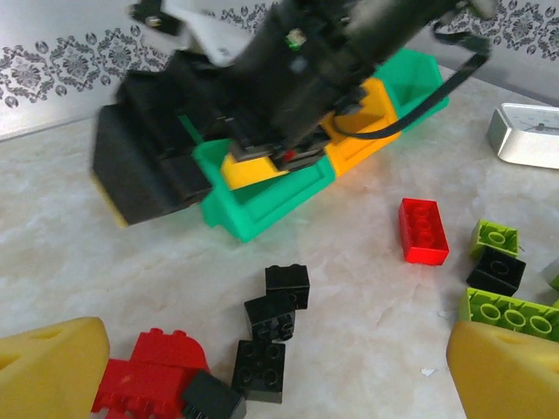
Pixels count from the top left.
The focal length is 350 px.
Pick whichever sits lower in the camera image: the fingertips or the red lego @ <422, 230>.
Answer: The fingertips are lower in the camera image.
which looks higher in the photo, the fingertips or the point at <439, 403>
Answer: In the photo, the fingertips appear higher than the point at <439, 403>.
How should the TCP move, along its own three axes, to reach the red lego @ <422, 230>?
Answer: Go 12.9 centimeters to the right, 7.5 centimeters down and 19.6 centimeters forward.
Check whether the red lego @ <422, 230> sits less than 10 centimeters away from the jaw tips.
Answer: no
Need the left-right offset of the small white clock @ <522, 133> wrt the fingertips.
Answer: Looks like 27.8 centimeters to the right.
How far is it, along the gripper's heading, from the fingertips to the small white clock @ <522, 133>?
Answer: Still 31.7 centimeters.
